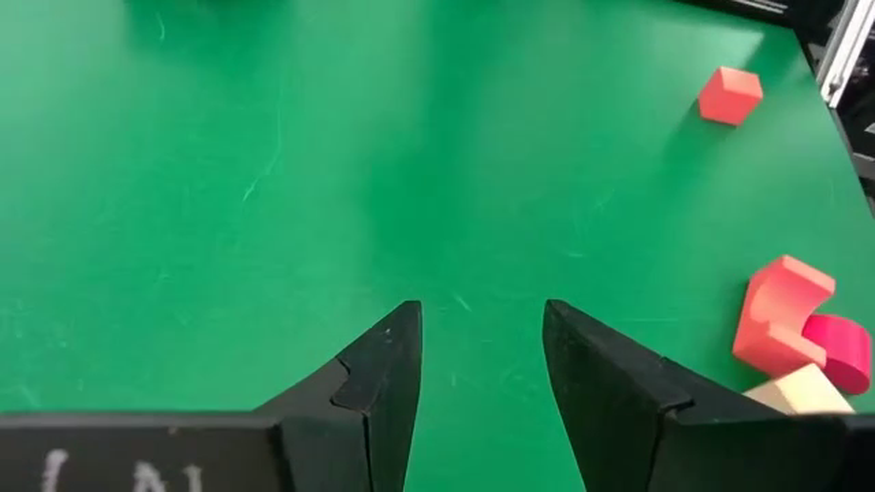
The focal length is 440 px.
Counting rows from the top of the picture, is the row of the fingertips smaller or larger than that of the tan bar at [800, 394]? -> Smaller
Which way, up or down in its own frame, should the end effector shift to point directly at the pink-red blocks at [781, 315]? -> Down
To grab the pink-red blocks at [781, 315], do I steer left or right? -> Right
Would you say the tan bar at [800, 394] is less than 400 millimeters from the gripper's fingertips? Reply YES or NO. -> YES
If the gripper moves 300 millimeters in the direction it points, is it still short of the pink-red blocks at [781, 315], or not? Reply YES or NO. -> NO
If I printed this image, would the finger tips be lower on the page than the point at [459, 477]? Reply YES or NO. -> NO
